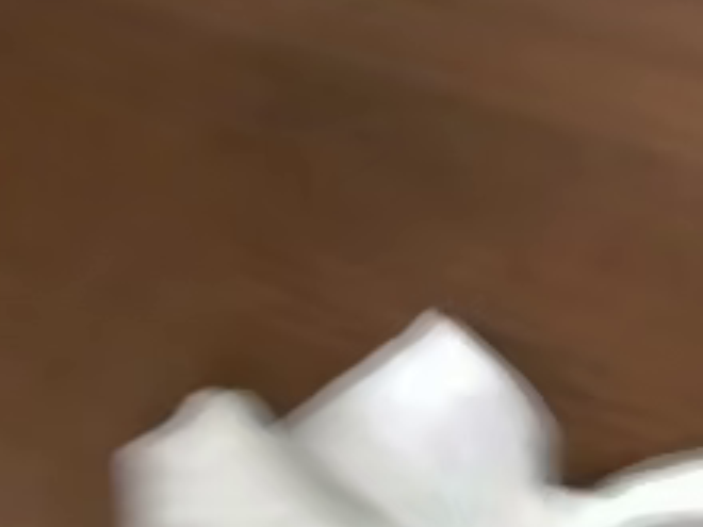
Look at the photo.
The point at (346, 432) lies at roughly 0.34 m from the camera.
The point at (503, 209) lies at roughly 0.36 m from the camera.
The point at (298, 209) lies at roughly 0.38 m from the camera.
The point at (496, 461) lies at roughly 0.32 m from the camera.
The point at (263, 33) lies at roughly 0.42 m from the camera.
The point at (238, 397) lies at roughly 0.35 m from the camera.
